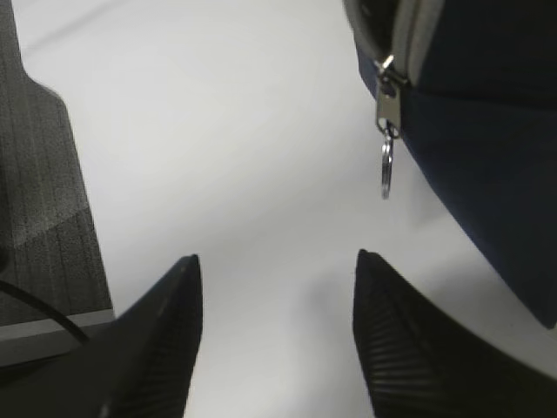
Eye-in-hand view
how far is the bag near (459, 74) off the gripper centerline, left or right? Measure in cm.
right 3.9
